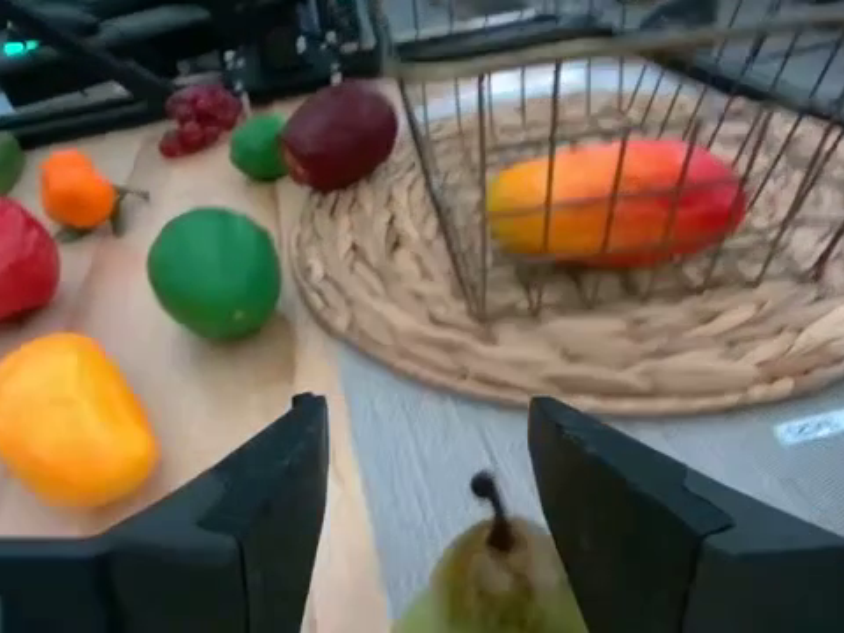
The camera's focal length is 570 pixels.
If the robot turned its wrist camera as little as possible so that the fruit at <213, 254> just slipped out of view, would it turn right or left?
=> Right.
Moving your eyes downward from the top of the picture, which do you hit first: the produce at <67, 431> or the fruit at <213, 254>?
=> The fruit.
With the origin at the produce and x increasing to the left in the image, is the fruit at <213, 254>'s x coordinate positive or negative?
=> Negative.
To lose sight of the produce as quickly as possible by panning, which way should the camera go, left or right?
=> Right.
